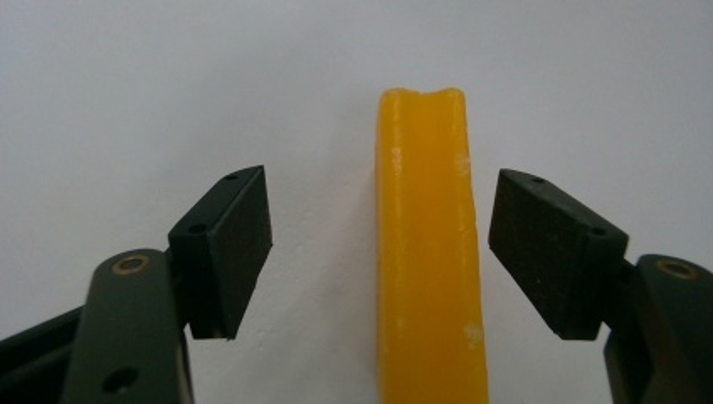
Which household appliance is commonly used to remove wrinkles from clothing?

An iron

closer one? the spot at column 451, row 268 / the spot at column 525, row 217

the spot at column 525, row 217

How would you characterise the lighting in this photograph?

Dim and fairly even

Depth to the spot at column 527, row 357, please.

6.4 in

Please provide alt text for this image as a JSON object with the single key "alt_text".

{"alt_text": "A long yellow-orange object between two black gripper fingers, against a plain pale surface."}

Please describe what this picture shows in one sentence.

The picture shows an elongated yellow-orange object on a plain, pale surface, positioned between the two open black fingers of a gripper.

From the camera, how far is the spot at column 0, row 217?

7.2 in

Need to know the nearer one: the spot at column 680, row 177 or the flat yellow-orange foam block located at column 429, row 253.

the flat yellow-orange foam block located at column 429, row 253

